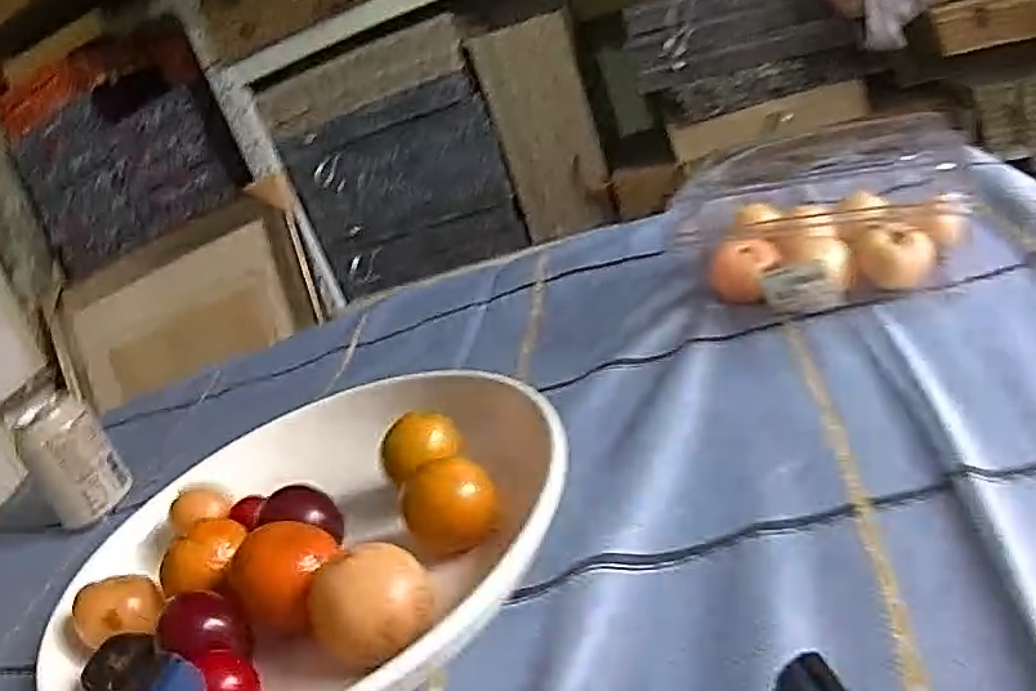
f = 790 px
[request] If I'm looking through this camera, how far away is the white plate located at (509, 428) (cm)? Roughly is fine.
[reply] 36 cm
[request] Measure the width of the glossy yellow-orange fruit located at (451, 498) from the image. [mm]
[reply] 37 mm
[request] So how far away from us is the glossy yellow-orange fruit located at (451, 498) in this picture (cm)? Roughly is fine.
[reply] 30 cm
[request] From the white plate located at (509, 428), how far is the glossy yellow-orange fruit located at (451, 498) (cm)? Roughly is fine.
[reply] 7 cm
